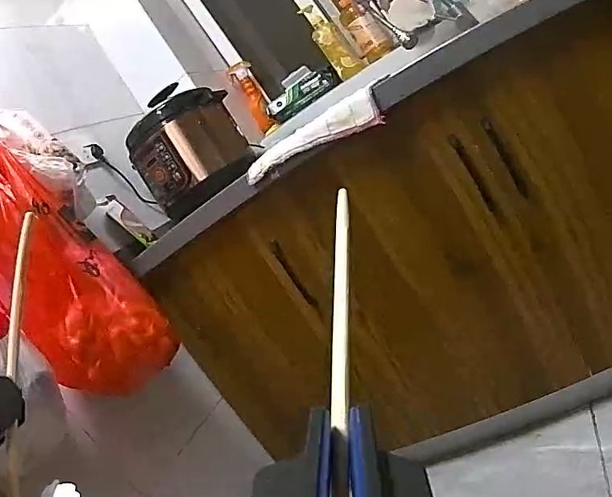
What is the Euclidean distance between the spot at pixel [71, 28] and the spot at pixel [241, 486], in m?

1.453m

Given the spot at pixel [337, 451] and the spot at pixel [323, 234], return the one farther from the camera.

the spot at pixel [323, 234]

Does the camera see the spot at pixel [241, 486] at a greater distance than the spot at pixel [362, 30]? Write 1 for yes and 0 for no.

0

